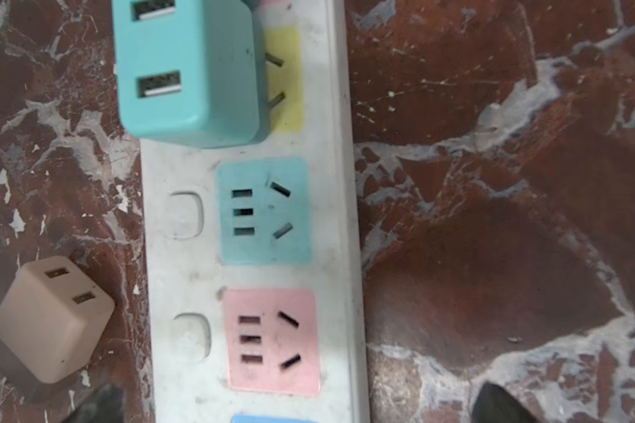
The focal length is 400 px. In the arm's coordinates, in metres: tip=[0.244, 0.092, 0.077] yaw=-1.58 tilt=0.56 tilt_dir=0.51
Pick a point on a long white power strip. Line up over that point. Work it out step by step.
Long white power strip: at (165, 283)
Where the gripper would land: (326, 335)
Offset right in the picture: about -0.060 m
Offset up in the picture: about 0.013 m
Picture right, in the arm's axes = (cos(yaw), sin(yaw)) = (cos(-1.58), sin(-1.58)) = (-0.009, -1.000)
Picture up, in the arm's axes = (-sin(yaw), cos(yaw)) = (1.000, -0.009)
Move = offset right * picture right + offset up * picture up = -0.060 * (-0.009, -1.000) + 0.013 * (1.000, -0.009) = (0.014, 0.060) m
Target = tip + move = (0.244, 0.092) + (0.014, 0.060) = (0.258, 0.152) m
Distance to move = sqrt(0.014^2 + 0.060^2) = 0.062 m
Lined up already (within 0.02 m)? 0.062 >= 0.02, so no
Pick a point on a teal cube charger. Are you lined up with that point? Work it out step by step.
Teal cube charger: at (186, 55)
Where the gripper would land: (326, 335)
Offset right in the picture: about -0.024 m
Offset up in the picture: about 0.077 m
Picture right, in the arm's axes = (cos(yaw), sin(yaw)) = (cos(-1.58), sin(-1.58)) = (-0.009, -1.000)
Picture up, in the arm's axes = (-sin(yaw), cos(yaw)) = (1.000, -0.009)
Move = offset right * picture right + offset up * picture up = -0.024 * (-0.009, -1.000) + 0.077 * (1.000, -0.009) = (0.077, 0.023) m
Target = tip + move = (0.244, 0.092) + (0.077, 0.023) = (0.321, 0.115) m
Distance to move = sqrt(0.077^2 + 0.023^2) = 0.080 m
Lined up (within 0.02 m)? 0.080 >= 0.02, so no
